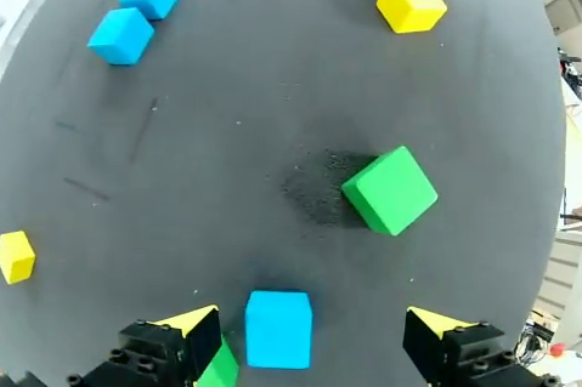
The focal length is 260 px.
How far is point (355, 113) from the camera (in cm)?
13.2
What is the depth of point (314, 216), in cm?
13.3
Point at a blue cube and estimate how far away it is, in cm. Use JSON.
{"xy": [280, 318], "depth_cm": 10.4}
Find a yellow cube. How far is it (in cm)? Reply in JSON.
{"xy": [414, 9], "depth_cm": 10.3}
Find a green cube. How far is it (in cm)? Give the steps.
Location: (390, 193)
Edge pixels: (370, 163), (413, 221)
Size in pixels = sqrt((413 - 370)**2 + (221 - 163)**2) = 72 px
Actual size ~ 3.1 cm
Distance = focal length * actual size / size in pixels = 260 * 3.1 / 72 = 11.2 cm
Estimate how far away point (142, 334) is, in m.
0.063
